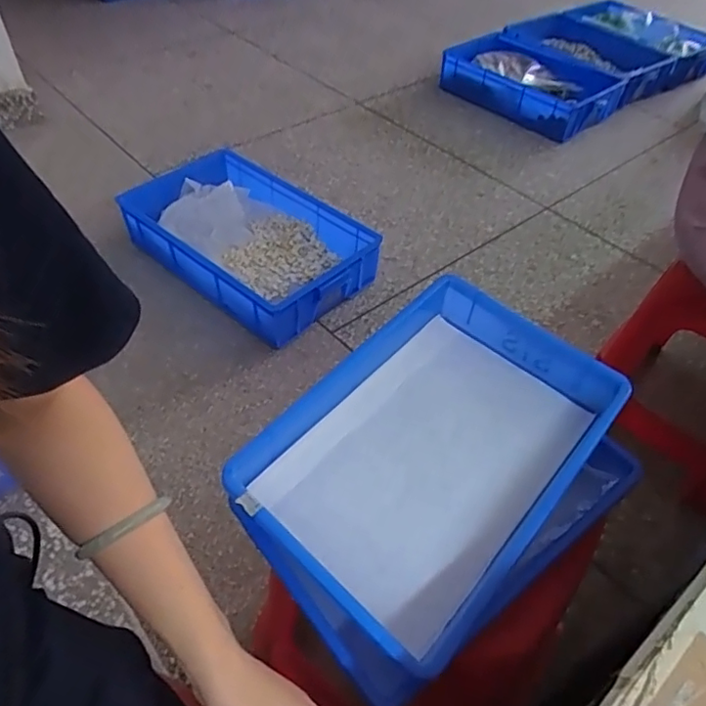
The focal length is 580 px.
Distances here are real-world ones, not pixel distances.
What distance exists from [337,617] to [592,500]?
0.30 meters

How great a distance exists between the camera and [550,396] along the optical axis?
0.66 meters

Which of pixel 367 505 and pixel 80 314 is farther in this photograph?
pixel 367 505

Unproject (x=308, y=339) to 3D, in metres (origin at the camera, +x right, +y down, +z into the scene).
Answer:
(-0.116, -0.034, 1.499)

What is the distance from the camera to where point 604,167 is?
227.9cm

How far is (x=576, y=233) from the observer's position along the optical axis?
6.318 ft

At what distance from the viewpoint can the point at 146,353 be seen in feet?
4.63

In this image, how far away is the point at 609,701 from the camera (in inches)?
11.86

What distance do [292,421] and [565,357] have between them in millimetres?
313

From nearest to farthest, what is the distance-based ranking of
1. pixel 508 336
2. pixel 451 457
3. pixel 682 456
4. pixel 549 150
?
pixel 451 457
pixel 508 336
pixel 682 456
pixel 549 150

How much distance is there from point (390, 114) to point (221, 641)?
2.52 meters

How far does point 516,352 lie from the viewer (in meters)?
0.69

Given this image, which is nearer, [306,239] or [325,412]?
[325,412]

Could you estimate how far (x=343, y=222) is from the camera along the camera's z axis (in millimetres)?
1649

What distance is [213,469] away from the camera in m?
1.23

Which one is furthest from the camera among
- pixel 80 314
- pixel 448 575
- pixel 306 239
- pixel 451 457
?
pixel 306 239

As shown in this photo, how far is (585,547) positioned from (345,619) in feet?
0.95

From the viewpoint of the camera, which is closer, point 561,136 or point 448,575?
point 448,575

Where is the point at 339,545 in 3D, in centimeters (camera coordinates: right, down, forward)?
(-1.2, 17.8, 53.2)

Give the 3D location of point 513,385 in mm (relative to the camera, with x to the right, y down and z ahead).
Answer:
(187, 38, 670)

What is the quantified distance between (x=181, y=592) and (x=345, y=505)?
22.7cm

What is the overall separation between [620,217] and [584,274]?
0.37 metres

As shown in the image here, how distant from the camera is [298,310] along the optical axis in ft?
4.82
